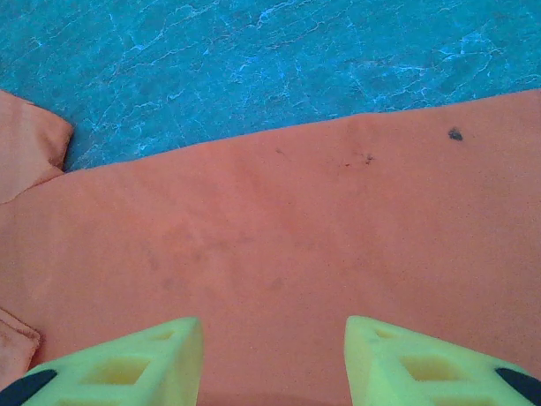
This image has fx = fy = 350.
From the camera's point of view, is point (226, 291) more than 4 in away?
Yes

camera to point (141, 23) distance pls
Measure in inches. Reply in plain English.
In this image, the depth of point (141, 23) is roughly 12.0 in.

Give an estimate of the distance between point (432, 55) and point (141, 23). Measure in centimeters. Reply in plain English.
Taking depth into account, point (432, 55) and point (141, 23) are 24.5 cm apart.

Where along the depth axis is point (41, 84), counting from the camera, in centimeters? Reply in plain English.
From where the picture was taken, point (41, 84) is about 34.8 cm away.

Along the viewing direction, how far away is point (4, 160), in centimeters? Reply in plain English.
Seen from the camera, point (4, 160) lies at a depth of 35.0 cm.

